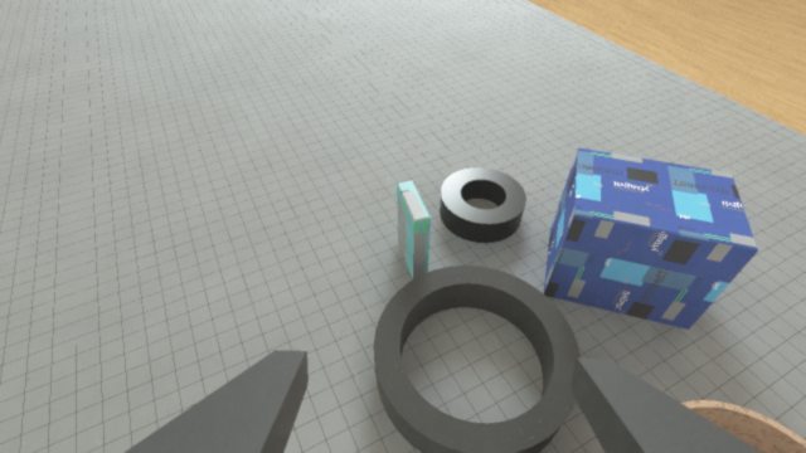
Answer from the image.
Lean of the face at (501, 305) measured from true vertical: 0 degrees
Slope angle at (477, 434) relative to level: 0 degrees
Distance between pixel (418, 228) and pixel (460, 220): 2.2 in
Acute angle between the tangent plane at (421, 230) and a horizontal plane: 90 degrees
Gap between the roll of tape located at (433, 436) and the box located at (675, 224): 0.7 in
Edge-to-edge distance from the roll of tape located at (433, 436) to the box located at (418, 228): 0.6 in
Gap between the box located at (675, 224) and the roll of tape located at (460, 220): 0.8 in
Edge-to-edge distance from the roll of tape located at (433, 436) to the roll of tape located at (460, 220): 1.6 in
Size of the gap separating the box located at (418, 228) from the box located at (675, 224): 2.8 in
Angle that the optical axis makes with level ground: 46 degrees
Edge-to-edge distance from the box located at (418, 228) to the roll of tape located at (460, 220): 1.1 in
